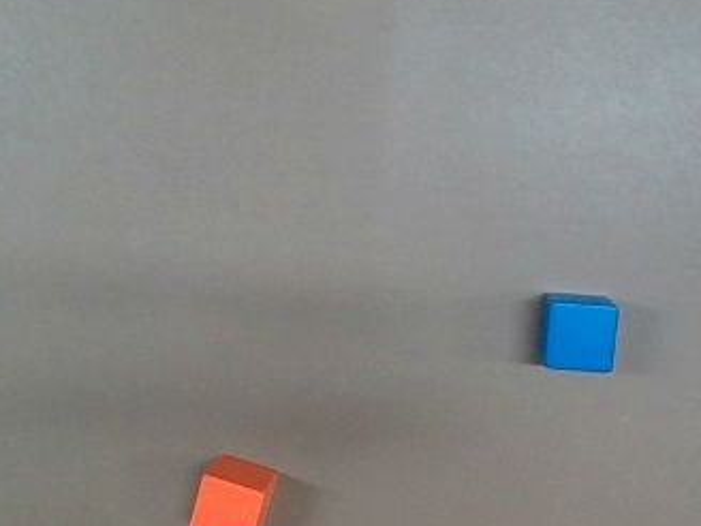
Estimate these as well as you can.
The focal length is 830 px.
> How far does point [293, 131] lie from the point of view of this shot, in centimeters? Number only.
64.3
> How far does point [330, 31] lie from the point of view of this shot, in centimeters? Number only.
63.1
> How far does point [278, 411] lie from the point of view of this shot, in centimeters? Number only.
66.7
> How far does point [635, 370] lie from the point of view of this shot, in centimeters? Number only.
62.0
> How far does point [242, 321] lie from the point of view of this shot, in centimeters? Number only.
66.4
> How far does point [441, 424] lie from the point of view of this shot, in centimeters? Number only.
64.8
